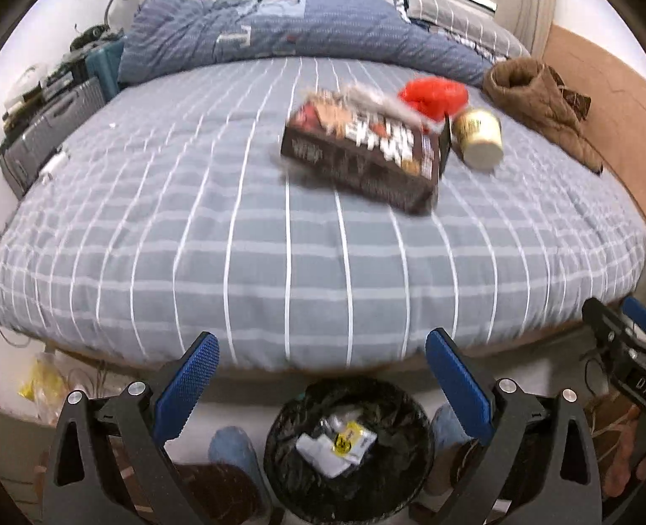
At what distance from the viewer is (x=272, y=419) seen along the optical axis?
55.6 centimetres

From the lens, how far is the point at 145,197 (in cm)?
24.0

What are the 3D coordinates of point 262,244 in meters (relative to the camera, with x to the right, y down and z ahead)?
(-0.049, -0.014, 0.206)

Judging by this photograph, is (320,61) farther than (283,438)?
Yes

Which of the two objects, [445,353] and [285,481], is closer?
[445,353]

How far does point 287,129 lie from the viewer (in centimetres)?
20.8

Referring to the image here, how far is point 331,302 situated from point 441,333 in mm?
105

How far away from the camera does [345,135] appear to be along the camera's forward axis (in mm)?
208

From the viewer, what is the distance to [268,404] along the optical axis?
577 mm

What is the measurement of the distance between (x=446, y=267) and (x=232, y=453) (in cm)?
59.5

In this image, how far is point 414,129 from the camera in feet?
0.802

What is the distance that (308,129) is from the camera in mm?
203

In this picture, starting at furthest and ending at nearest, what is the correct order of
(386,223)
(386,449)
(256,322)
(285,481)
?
(386,449) > (285,481) > (386,223) > (256,322)

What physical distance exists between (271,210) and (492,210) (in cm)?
24.6

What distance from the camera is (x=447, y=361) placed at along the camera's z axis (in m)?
0.087

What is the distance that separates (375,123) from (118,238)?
0.953 ft

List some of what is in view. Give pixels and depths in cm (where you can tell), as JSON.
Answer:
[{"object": "grey checked bed", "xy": [240, 241], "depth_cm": 20.6}, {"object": "dark brown snack box", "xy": [365, 157], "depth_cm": 20.9}, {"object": "red plastic bag", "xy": [435, 96], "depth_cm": 27.3}, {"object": "black liner", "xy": [349, 450], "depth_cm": 49.1}, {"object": "blue quilt", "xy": [282, 31]}]

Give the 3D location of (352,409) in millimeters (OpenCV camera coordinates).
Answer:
(61, 297, 460)
